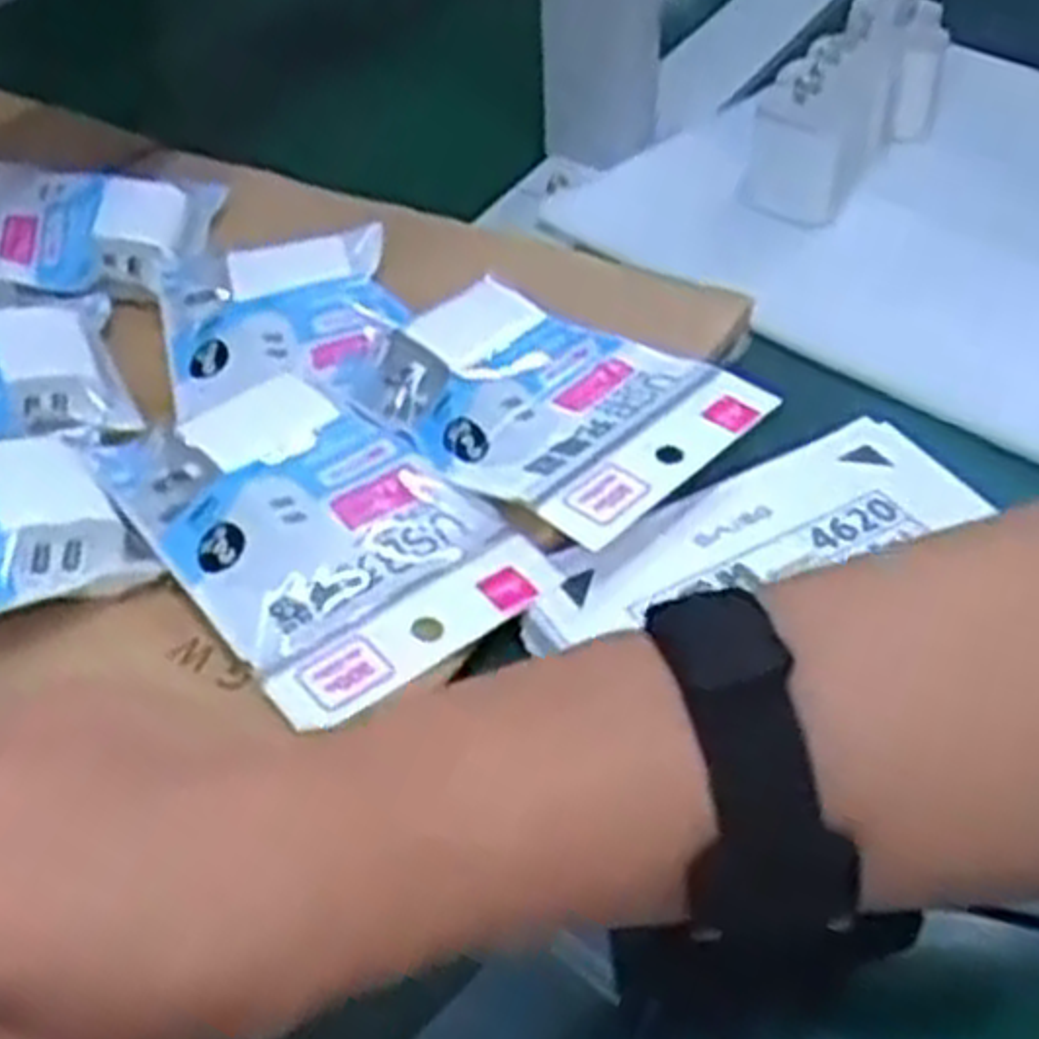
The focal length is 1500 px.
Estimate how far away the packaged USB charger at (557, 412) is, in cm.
51.3
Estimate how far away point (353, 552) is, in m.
0.460
